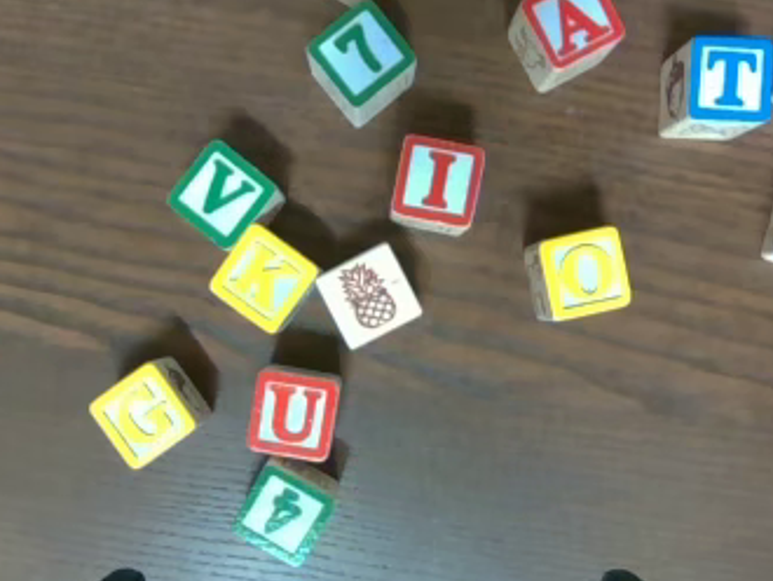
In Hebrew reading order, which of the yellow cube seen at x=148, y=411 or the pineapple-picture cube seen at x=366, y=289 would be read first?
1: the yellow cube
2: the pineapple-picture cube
2
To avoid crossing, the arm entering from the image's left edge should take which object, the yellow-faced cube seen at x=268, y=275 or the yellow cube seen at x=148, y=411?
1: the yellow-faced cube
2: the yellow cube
2
